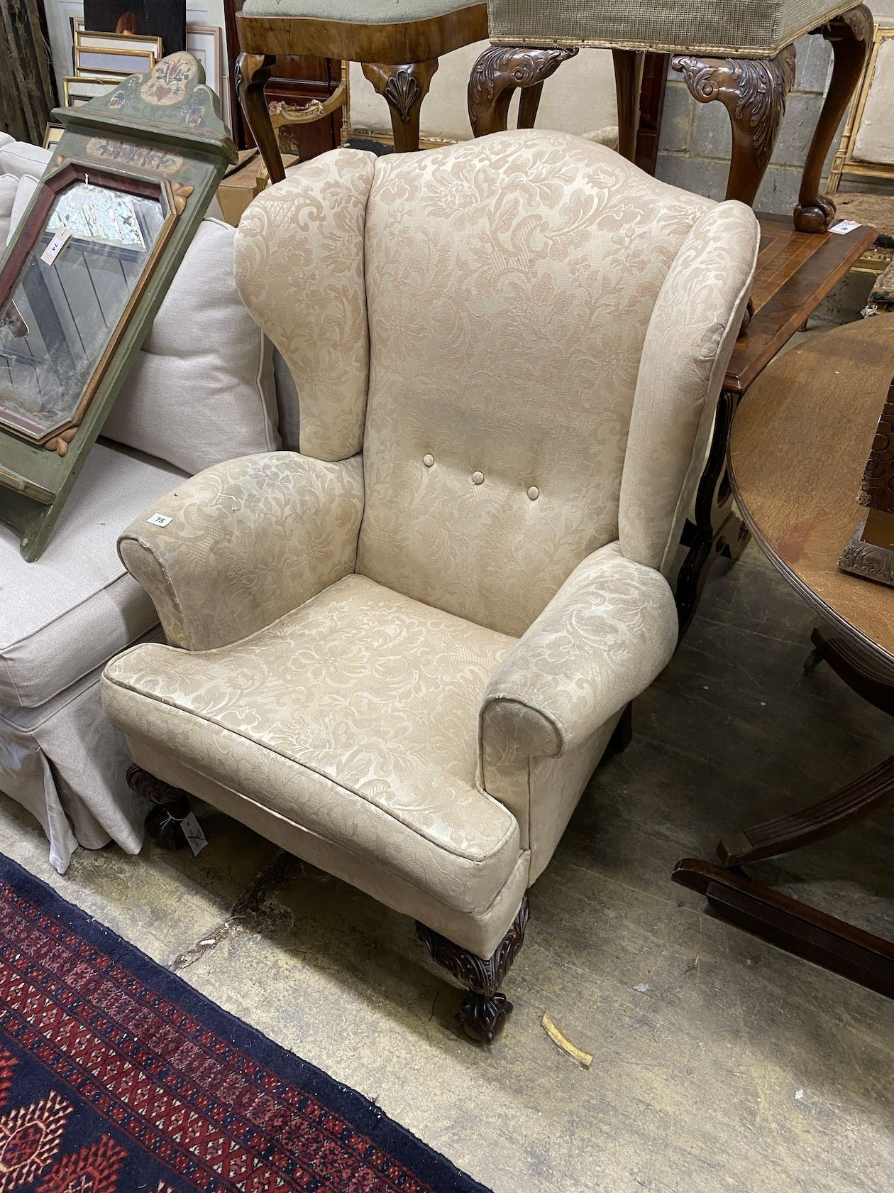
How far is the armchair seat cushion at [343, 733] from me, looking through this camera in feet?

About 4.8 ft from the camera.

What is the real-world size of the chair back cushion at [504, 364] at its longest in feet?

Best guess, 2.1 ft.

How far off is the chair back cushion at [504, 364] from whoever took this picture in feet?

It's 5.2 ft away.

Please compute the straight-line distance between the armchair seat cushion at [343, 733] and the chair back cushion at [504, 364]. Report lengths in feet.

I get 1.7 ft.

